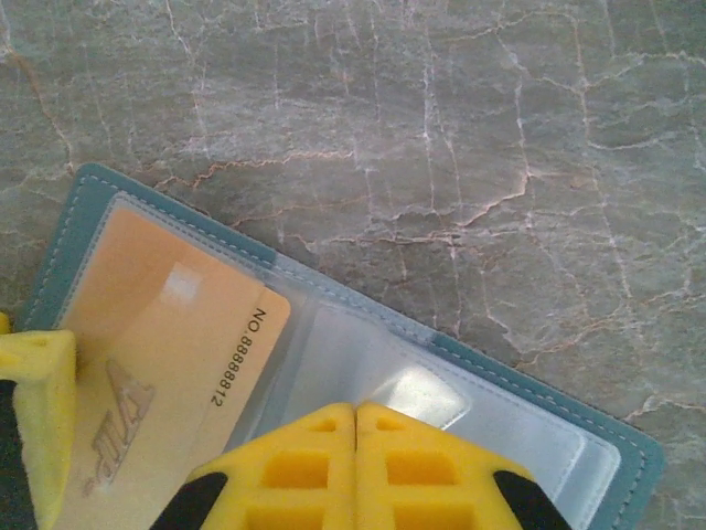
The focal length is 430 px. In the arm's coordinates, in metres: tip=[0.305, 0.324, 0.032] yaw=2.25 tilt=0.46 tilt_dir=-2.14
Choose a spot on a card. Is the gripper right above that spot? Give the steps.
Card: pixel (178, 330)
Where the gripper would land: (367, 403)
Gap right in the image ≈ -0.044 m
Gap up in the image ≈ 0.019 m
Image right, in the arm's axes = (cos(yaw), sin(yaw)) = (cos(2.25), sin(2.25)) = (-0.628, 0.778)
Image up, in the arm's axes = (-sin(yaw), cos(yaw)) = (-0.778, -0.628)
Move = gap right × image right + gap up × image up = -0.044 × (-0.628, 0.778) + 0.019 × (-0.778, -0.628) = (0.013, -0.046) m
Target = tip + move = (0.305, 0.324) + (0.013, -0.046) = (0.318, 0.278) m
Distance to move = √(0.013² + (-0.046)²) = 0.048 m
Lined up (within 0.02 m)? 0.048 ≥ 0.02, so no
